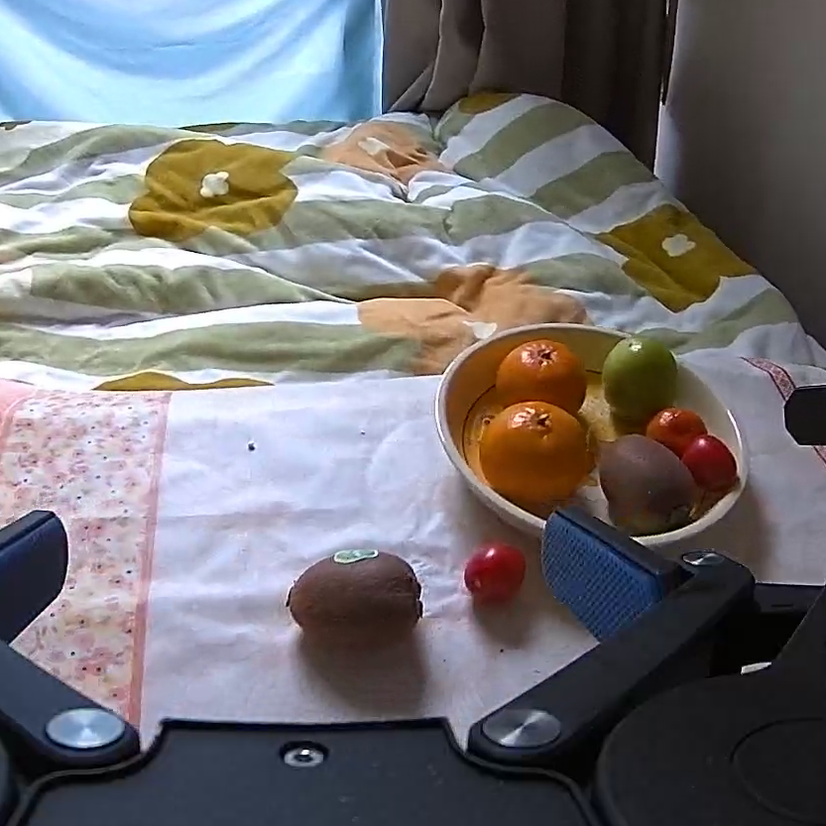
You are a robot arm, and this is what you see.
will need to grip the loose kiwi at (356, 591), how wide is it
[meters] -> 0.064 m wide.
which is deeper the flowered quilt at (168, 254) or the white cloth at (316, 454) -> The flowered quilt is the more distant one.
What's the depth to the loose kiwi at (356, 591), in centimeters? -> I'd estimate 33.0 cm.
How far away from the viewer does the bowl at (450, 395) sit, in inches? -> The camera is 18.0 in from the bowl at (450, 395).
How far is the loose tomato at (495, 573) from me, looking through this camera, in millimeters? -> Approximately 352 mm.
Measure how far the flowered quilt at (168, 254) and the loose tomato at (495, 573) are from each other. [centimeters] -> Close to 74.4 cm.
